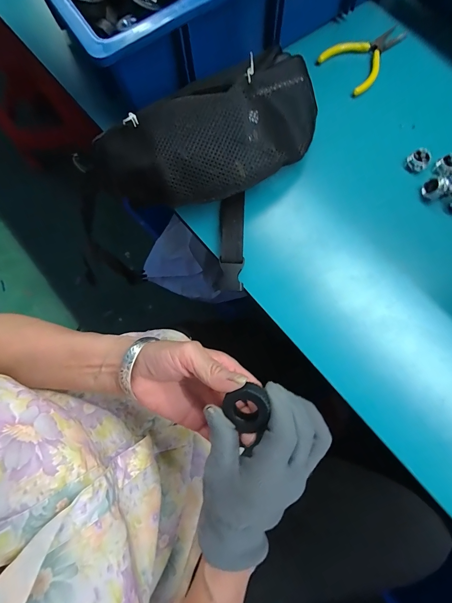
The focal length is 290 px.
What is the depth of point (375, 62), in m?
0.392
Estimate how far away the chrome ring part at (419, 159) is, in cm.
35.0
